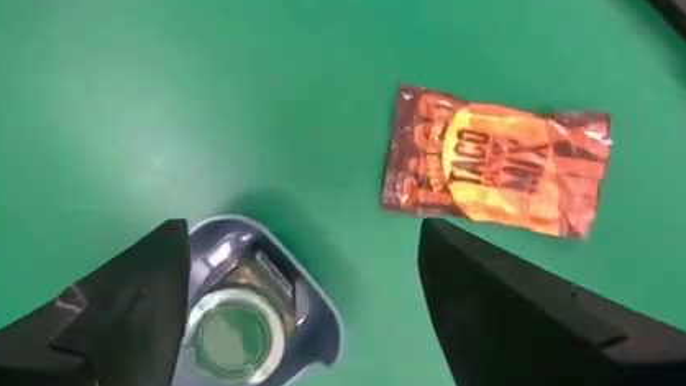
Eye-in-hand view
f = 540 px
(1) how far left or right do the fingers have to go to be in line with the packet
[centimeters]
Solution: Right by 12.6 centimeters
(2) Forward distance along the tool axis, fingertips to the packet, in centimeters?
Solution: Roughly 20.0 centimeters
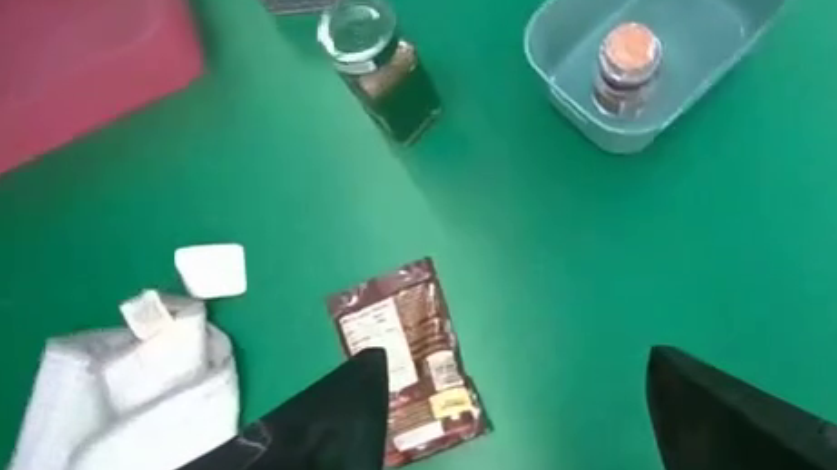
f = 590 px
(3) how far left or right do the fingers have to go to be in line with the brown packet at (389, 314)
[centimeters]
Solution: Left by 6.9 centimeters
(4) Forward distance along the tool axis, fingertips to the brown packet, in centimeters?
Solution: Roughly 26.8 centimeters
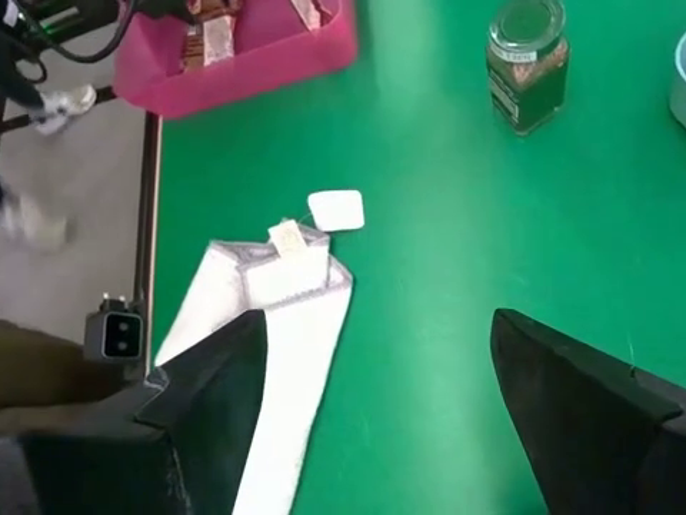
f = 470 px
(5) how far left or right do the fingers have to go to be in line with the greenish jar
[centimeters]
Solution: Right by 10.3 centimeters
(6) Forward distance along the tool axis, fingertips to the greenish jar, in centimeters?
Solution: Roughly 21.8 centimeters
